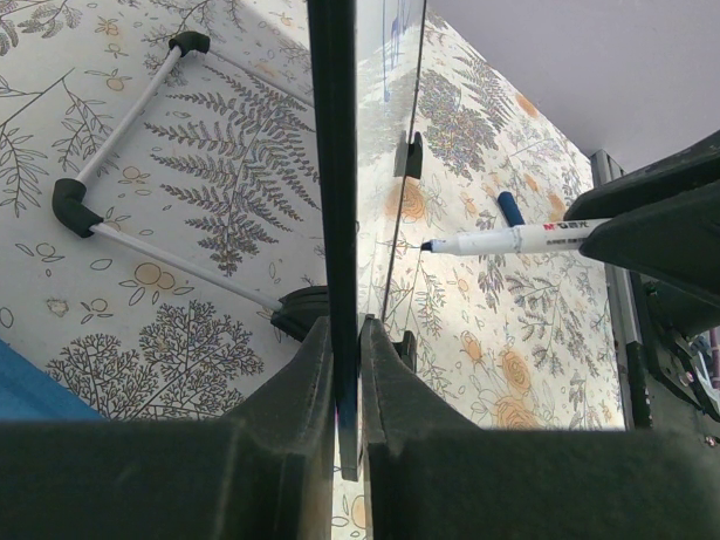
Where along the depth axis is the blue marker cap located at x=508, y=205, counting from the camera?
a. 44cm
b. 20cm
a. 44cm
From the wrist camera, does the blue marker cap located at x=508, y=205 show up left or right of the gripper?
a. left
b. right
b. right
